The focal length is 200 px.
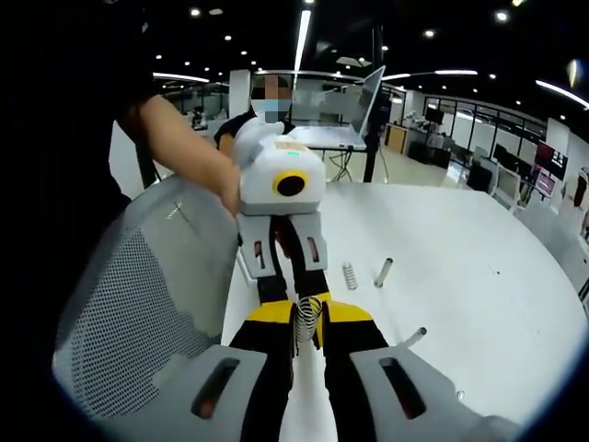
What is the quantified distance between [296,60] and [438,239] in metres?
6.027

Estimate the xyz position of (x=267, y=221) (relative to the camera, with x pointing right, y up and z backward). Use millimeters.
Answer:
(-32, -4, -178)

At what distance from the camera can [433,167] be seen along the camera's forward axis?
4029mm

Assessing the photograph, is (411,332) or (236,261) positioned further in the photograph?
(236,261)

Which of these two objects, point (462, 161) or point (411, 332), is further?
point (462, 161)

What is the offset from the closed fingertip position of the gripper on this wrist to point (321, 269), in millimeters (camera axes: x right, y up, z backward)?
(13, 15, -44)

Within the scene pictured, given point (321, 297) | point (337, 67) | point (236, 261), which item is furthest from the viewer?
point (337, 67)

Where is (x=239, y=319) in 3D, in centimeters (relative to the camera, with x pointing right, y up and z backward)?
(-8.6, -14.1, -23.0)

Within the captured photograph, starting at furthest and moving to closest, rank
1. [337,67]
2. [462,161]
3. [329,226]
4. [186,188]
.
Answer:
[337,67], [462,161], [329,226], [186,188]

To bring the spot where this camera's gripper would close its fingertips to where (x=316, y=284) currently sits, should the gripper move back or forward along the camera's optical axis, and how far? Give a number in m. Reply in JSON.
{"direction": "forward", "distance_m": 0.035}

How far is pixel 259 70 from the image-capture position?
450.2 centimetres

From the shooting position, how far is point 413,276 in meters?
0.302

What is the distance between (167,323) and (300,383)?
17.1 cm

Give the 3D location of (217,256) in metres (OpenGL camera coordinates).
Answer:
(-0.145, -0.068, -0.306)

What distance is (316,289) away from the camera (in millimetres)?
158

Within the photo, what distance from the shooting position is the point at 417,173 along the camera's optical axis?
3336 millimetres

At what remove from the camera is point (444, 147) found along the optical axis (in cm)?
400.1

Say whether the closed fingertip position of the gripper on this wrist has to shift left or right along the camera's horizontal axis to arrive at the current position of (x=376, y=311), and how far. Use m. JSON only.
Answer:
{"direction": "right", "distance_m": 0.105}

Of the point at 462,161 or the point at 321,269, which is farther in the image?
the point at 462,161

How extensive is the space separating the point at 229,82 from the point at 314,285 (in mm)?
6237

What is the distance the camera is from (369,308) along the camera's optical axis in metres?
0.253

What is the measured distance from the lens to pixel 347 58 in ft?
13.527

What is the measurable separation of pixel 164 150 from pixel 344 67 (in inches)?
242.05

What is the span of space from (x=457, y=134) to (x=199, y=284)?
6.334 m

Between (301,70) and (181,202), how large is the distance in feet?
19.783

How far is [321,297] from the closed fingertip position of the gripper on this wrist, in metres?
0.031

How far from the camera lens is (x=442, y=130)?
4304 mm
